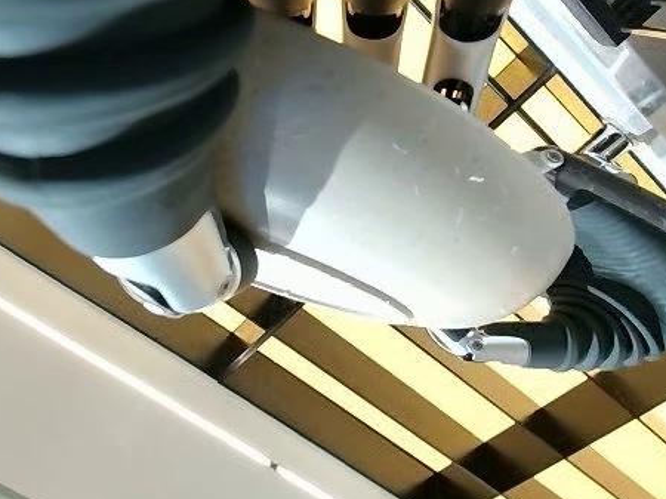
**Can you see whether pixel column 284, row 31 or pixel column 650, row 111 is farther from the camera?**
Of the pair pixel column 284, row 31 and pixel column 650, row 111, the one farther out is pixel column 650, row 111.

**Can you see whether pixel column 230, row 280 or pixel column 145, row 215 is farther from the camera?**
Of the pair pixel column 230, row 280 and pixel column 145, row 215, the one farther out is pixel column 230, row 280.

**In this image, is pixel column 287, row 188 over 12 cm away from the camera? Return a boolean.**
false

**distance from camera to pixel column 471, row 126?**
In camera coordinates, pixel column 471, row 126 has a depth of 8.9 cm.

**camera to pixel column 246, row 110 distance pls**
The scene depth at pixel column 246, row 110 is 7.9 cm.

